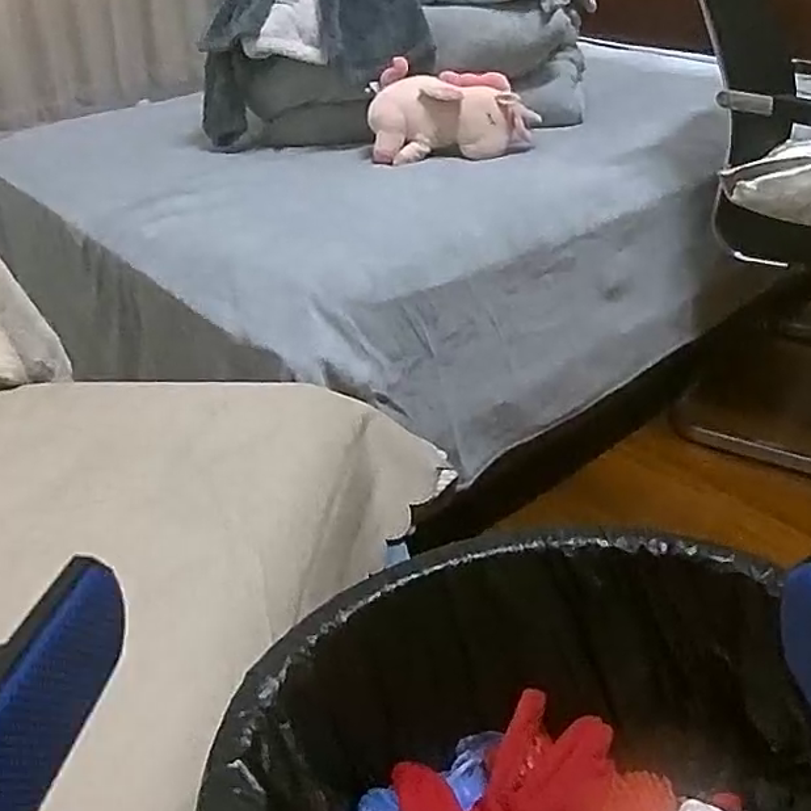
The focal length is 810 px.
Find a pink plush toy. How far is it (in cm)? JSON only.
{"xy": [461, 109], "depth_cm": 138.3}
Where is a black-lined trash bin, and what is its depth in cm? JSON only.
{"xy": [650, 635], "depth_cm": 43.7}
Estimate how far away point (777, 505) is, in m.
1.22
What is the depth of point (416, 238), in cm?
105.3
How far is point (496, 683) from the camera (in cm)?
44.0
